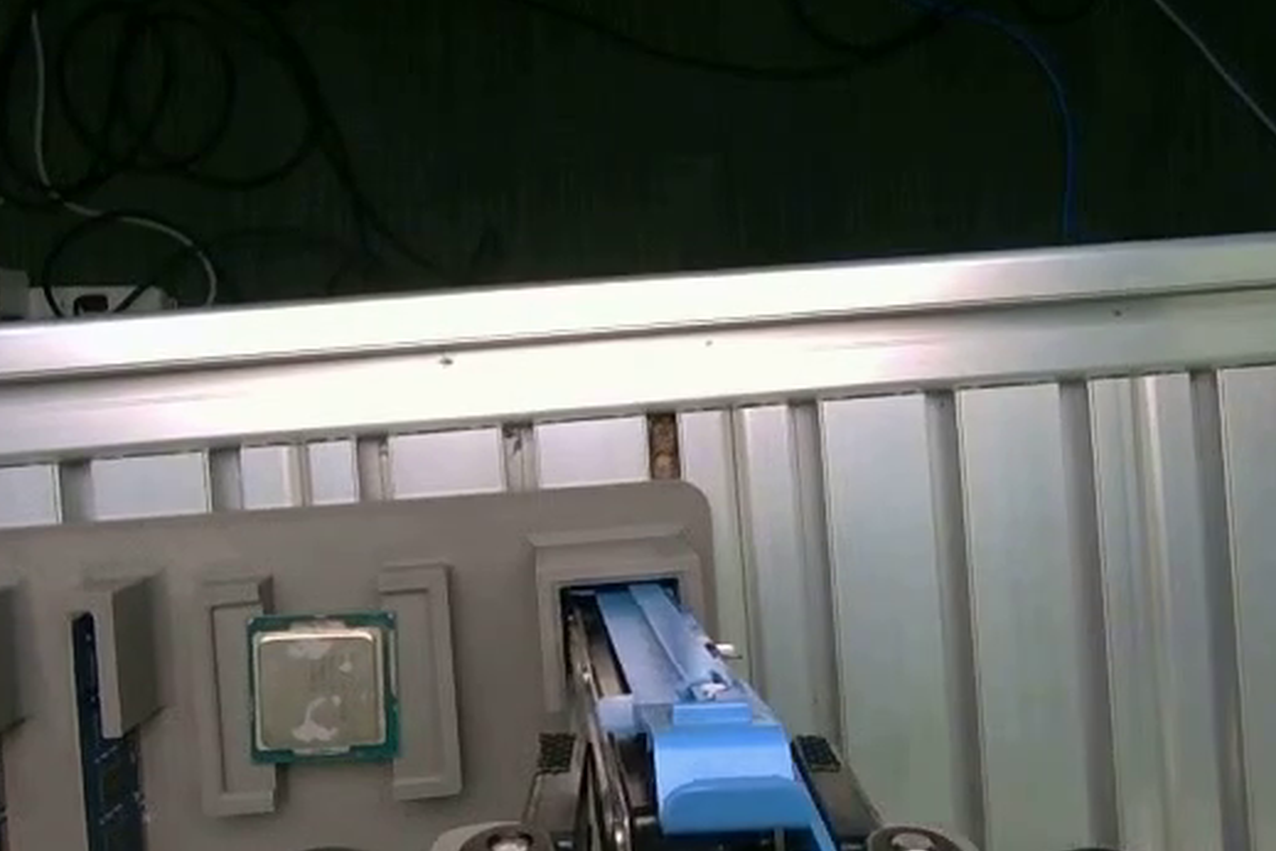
> In which direction, rightward or leftward from the camera, would a sideways sweep of the processor chip near x=320, y=687 bring it into contact with the disk?
Rightward
> Which would a tape measure from the camera show a smaller reading for, the processor chip near x=320, y=687 or the disk?
The disk
> Which one, the processor chip near x=320, y=687 or the disk, is not the leftmost of the two?
The disk
> Making a collage where they overlap and the real depth order is kept, which of the processor chip near x=320, y=687 or the disk goes behind?
The processor chip
